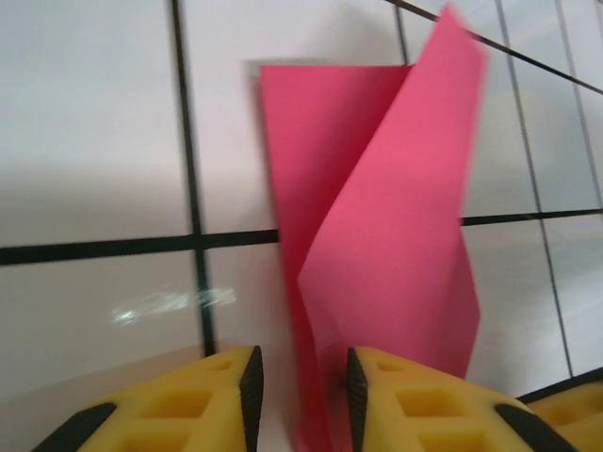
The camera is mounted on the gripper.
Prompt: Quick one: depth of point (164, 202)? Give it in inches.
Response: 3.7 inches from the camera.

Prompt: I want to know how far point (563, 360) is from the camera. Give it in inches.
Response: 7.9 inches.

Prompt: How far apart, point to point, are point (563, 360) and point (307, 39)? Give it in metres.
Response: That's roughly 0.210 metres.

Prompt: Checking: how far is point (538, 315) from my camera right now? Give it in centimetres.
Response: It's 19.2 centimetres away.

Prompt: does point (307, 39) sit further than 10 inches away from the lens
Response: no

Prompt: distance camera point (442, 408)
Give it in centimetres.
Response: The camera is 7.0 centimetres from point (442, 408).

